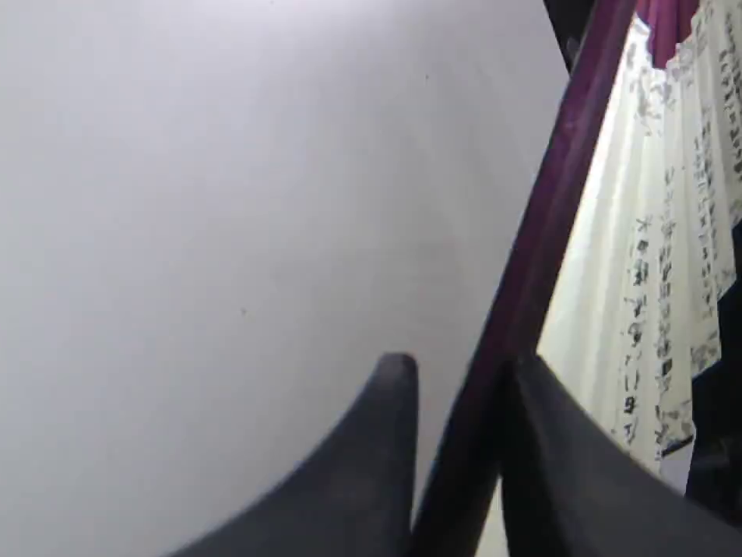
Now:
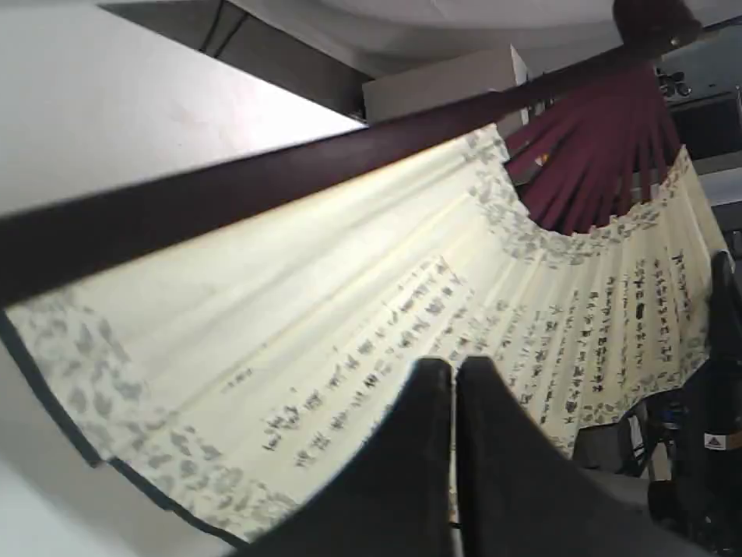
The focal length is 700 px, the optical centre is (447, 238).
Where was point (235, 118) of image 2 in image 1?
out of view
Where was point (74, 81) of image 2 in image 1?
out of view
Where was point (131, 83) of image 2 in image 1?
out of view
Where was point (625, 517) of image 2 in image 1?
on the gripper
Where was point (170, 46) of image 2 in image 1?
out of view
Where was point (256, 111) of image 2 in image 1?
out of view
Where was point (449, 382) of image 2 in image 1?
on the gripper
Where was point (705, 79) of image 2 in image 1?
out of view
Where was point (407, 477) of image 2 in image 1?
on the gripper
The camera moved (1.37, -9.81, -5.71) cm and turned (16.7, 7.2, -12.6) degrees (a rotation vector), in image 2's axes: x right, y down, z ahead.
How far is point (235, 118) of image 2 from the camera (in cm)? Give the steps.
Same point in image 1: out of view, so can't triangulate
Estimated depth ≈ 48.4 cm
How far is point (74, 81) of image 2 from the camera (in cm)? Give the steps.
Same point in image 1: out of view, so can't triangulate
Estimated depth ≈ 35.2 cm
